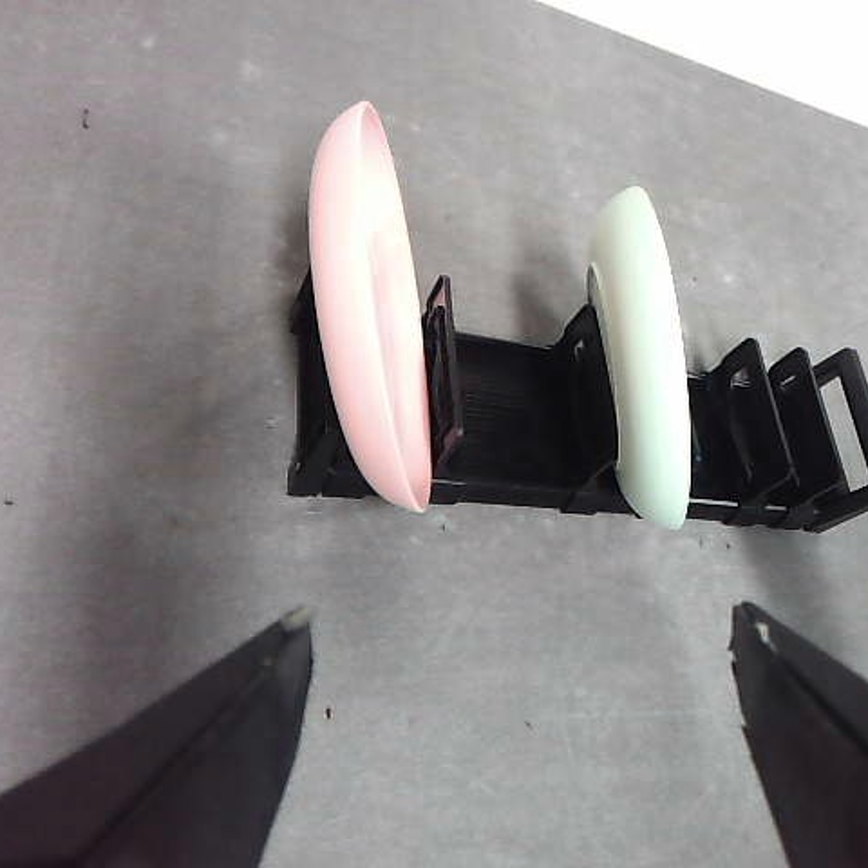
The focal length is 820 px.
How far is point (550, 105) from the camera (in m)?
0.709
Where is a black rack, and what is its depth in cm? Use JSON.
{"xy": [523, 434], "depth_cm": 52.9}
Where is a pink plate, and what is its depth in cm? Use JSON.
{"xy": [358, 235], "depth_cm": 32.3}
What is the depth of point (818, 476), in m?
0.572
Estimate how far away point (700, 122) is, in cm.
80.1
